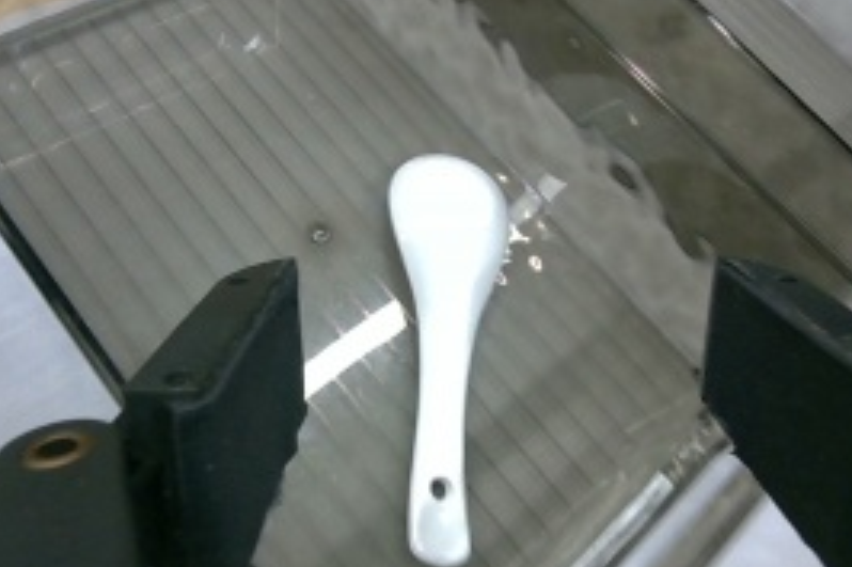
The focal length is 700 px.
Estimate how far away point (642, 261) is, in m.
0.23
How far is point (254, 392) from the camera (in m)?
0.08
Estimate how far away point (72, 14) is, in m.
0.25
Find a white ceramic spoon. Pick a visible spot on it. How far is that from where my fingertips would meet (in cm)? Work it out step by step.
Where the fingertips would meet: at (510, 303), depth ≈ 11.4 cm
White ceramic spoon: at (450, 209), depth ≈ 22.1 cm
Forward = object depth − fingertip depth = 22.1 − 11.4 = 10.7 cm
Right of the fingertips ≈ -1.0 cm
Down from the fingertips ≈ -2.2 cm
Distance = √(forward² + right² + down²) = √(10.7² + (-1.0)² + (-2.2)²) = 11.0 cm
